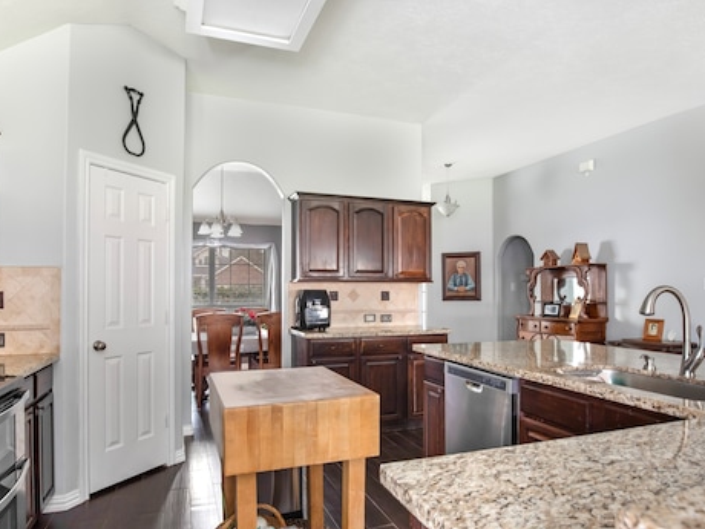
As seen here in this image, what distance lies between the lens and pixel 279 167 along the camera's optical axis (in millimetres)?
4433

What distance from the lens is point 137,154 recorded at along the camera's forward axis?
3.20 metres

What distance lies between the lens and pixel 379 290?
15.8 feet

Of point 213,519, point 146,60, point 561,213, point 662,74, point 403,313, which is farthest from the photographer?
point 561,213

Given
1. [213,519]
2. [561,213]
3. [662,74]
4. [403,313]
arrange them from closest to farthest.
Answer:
[213,519] → [662,74] → [403,313] → [561,213]

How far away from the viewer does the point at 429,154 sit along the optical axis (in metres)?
6.30

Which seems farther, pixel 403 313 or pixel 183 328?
pixel 403 313

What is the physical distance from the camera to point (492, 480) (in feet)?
2.81

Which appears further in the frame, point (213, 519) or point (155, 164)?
point (155, 164)

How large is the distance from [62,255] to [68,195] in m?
0.35

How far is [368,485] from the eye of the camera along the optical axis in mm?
3004

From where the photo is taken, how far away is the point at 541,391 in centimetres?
209

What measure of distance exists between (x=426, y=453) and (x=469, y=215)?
216 inches

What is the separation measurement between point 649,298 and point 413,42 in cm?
227

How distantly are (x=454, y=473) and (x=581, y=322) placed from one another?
497 cm

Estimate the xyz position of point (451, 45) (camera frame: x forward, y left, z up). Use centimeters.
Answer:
(337, -69, 152)

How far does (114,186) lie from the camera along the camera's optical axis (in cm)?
304

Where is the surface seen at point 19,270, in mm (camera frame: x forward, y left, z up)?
(2746, 1930, -38)

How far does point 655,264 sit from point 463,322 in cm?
319

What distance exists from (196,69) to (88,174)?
135 centimetres

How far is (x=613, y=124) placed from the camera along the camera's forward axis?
5.21m

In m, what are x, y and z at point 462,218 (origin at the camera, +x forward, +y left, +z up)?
(7.90, -1.80, 0.75)

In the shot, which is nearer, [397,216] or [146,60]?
[146,60]
